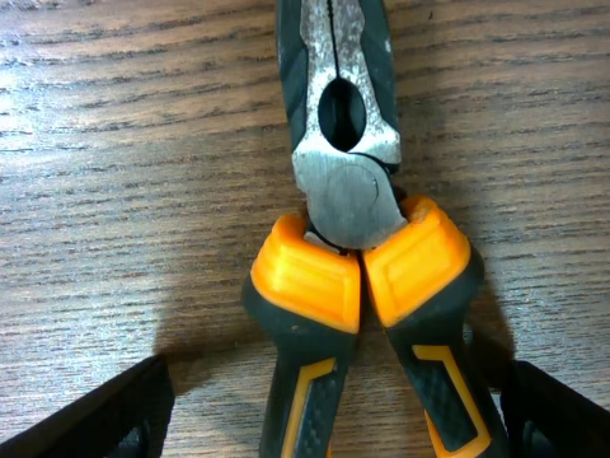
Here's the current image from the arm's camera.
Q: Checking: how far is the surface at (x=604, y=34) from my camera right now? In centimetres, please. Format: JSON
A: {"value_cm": 6.9}
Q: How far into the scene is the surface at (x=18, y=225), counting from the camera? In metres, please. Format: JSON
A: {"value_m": 0.088}
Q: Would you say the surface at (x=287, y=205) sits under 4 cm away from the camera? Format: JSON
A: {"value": false}
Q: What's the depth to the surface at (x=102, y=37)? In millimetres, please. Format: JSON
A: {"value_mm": 74}
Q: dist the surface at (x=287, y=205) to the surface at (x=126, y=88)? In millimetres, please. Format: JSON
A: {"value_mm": 36}
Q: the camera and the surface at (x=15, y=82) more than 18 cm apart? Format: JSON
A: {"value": false}
